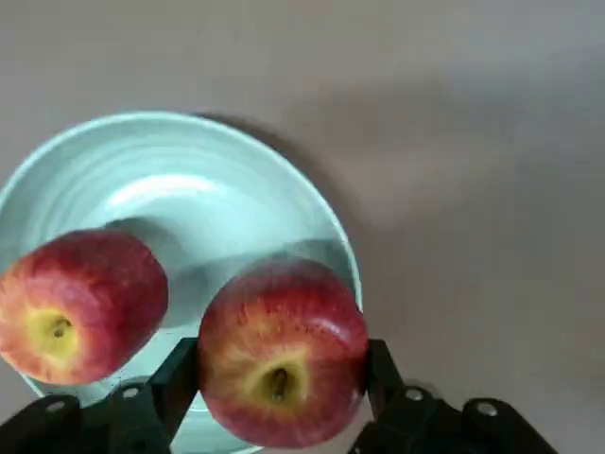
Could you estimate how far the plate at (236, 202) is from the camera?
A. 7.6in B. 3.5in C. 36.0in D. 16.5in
A.

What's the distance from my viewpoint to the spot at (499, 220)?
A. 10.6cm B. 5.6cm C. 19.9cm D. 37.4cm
C.

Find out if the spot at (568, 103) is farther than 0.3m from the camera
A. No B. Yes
A.

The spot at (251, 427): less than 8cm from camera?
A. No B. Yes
A.

